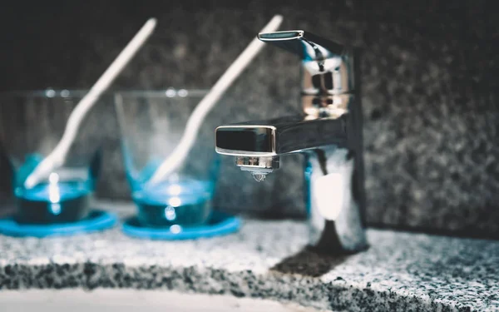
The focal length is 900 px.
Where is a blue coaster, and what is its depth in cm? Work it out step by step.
Pixel: (185, 233)
Edge pixels: (123, 232), (240, 225)
Size in the image = sqrt((240 - 123)^2 + (232 - 225)^2) = 117 px
Actual size ≈ 8.9 cm
Distance from the camera = focal length * actual size / size in the image = 900 * 8.9 / 117 = 68.5 cm
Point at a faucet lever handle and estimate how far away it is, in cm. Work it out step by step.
Pixel: (304, 44)
Edge pixels: (258, 34), (345, 52)
Size in the image = sqrt((345 - 258)^2 + (52 - 34)^2) = 89 px
Actual size ≈ 5.6 cm
Distance from the camera = focal length * actual size / size in the image = 900 * 5.6 / 89 = 56.6 cm
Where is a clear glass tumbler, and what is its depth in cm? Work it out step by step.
Pixel: (156, 146)
Edge pixels: (150, 92), (185, 225)
Size in the image = sqrt((185 - 150)^2 + (225 - 92)^2) = 138 px
Actual size ≈ 10.3 cm
Distance from the camera = focal length * actual size / size in the image = 900 * 10.3 / 138 = 67.2 cm
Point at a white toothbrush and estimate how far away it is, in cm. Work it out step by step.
Pixel: (209, 105)
Edge pixels: (150, 185), (276, 15)
Size in the image = sqrt((276 - 150)^2 + (185 - 15)^2) = 212 px
Actual size ≈ 15.7 cm
Distance from the camera = focal length * actual size / size in the image = 900 * 15.7 / 212 = 66.7 cm
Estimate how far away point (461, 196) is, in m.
0.667
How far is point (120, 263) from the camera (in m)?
0.623
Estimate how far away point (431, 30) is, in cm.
66.1
